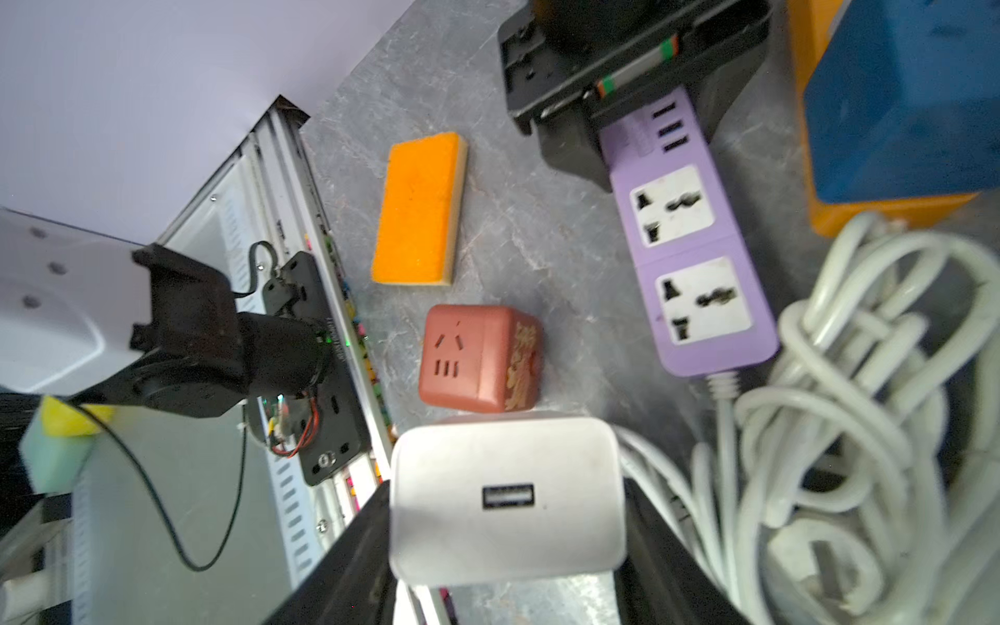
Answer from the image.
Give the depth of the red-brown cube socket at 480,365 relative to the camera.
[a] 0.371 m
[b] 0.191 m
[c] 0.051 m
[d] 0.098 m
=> b
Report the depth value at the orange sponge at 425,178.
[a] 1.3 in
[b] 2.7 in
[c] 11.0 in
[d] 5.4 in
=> c
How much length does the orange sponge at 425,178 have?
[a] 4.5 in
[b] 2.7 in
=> a
